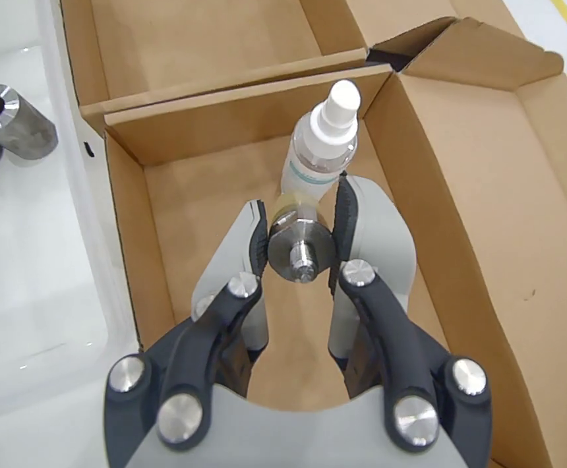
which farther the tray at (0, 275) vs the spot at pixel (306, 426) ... The tray at (0, 275)
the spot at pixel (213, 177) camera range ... 273 millimeters
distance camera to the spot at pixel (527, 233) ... 247 millimeters
